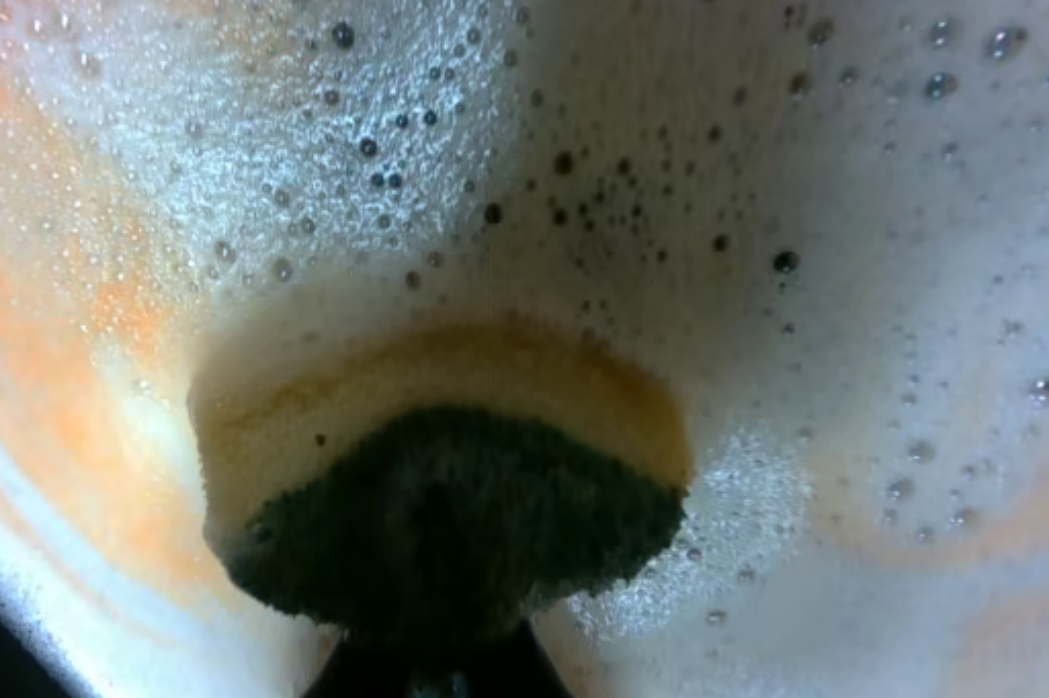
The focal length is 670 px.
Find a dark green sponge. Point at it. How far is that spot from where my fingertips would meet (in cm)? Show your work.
Where the fingertips would meet: at (433, 599), depth ≈ 9.5 cm
Dark green sponge: at (470, 518), depth ≈ 7.7 cm
Ahead = object depth − fingertip depth = 7.7 − 9.5 = -1.8 cm
Right of the fingertips ≈ 0.4 cm
Down from the fingertips ≈ -1.6 cm
Straight-line distance = √(ahead² + right² + down²) = √((-1.8)² + 0.4² + (-1.6)²) = 2.4 cm
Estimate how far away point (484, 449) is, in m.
0.08
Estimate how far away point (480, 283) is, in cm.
7.4
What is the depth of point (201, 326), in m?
0.08
